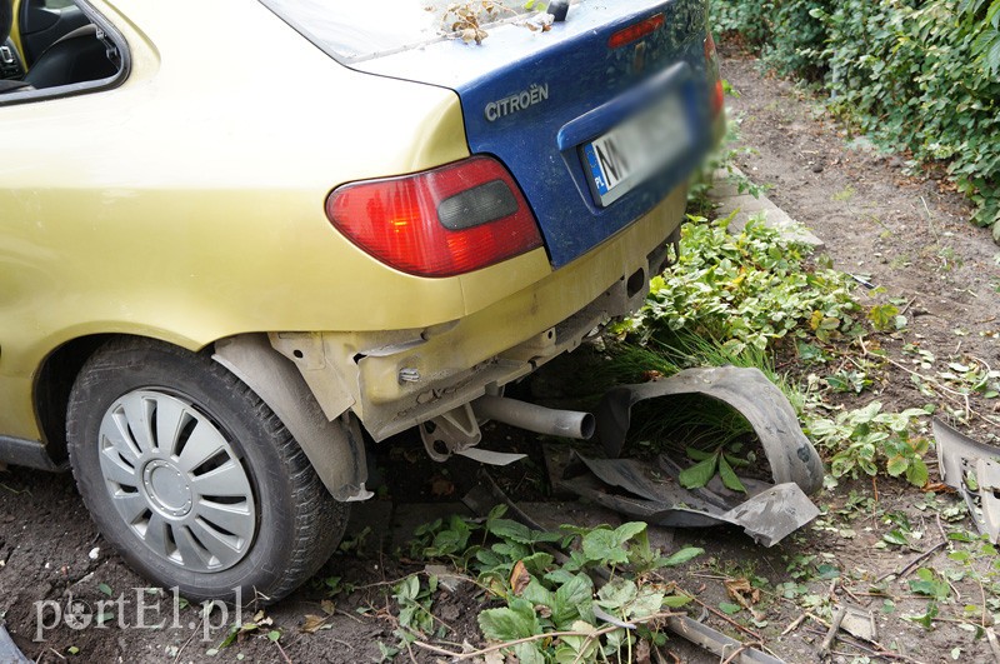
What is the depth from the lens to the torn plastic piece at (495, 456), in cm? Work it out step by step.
Opposite edges: (454, 452), (519, 460)
Real span across the line of sight ~ 18.2 cm
Apparent span = sqrt((519 - 454)**2 + (460 - 452)**2) = 65 px
Focal length ~ 970 px
Depth = focal length * real span / apparent span = 970 * 18.2 / 65 = 271.6 cm
